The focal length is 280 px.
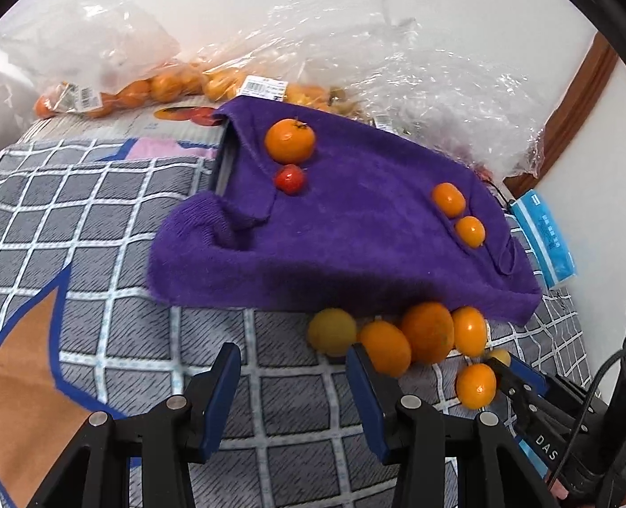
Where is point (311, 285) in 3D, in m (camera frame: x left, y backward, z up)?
(0.001, -0.142, -0.016)

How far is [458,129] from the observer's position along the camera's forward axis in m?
0.31

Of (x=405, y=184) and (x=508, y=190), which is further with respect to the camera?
(x=508, y=190)

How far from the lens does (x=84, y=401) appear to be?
8.3cm

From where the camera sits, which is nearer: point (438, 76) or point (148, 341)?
point (148, 341)

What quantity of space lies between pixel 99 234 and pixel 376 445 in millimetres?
190

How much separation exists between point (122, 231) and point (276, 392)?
13.9 cm

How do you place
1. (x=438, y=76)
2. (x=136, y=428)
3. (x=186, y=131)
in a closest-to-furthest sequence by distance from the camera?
(x=136, y=428) < (x=186, y=131) < (x=438, y=76)

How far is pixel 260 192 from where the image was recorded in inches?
7.86

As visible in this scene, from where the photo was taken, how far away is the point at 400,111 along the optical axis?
31.0 centimetres

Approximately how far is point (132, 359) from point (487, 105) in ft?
1.43

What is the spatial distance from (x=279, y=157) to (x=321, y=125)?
7.9 cm

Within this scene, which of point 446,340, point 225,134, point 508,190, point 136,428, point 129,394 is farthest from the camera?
point 508,190

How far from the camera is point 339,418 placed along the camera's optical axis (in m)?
0.13

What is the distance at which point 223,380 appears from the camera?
0.270 ft

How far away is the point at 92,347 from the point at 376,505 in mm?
173

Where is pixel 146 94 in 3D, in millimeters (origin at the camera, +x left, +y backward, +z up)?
(192, -243, 198)

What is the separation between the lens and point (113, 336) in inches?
4.22

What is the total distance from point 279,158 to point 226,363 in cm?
18.2

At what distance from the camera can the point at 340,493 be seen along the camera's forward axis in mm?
99

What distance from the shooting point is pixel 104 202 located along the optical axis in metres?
0.15

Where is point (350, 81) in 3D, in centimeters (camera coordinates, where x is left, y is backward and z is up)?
(-5.4, -31.6, 23.4)
